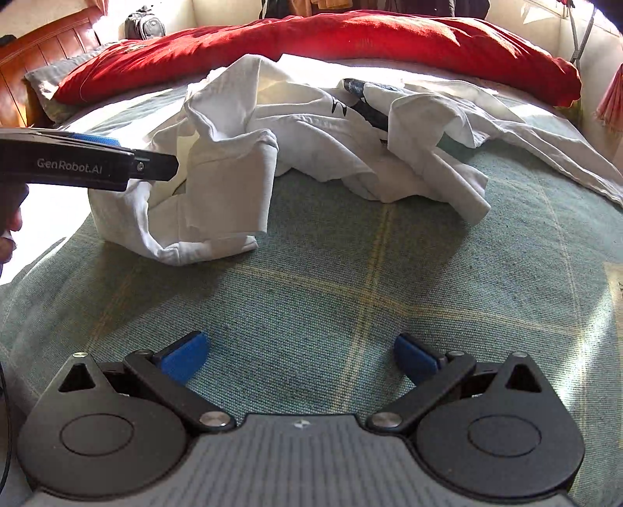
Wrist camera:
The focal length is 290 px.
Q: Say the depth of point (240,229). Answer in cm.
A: That's 17.4cm.
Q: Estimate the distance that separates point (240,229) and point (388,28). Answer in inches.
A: It comes to 24.7in.
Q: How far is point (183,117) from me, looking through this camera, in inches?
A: Point (183,117) sits about 8.6in away.
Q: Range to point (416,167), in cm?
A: That's 18.3cm.
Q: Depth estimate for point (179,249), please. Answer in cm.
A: Point (179,249) sits about 17.0cm away.
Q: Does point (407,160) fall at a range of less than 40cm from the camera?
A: Yes.
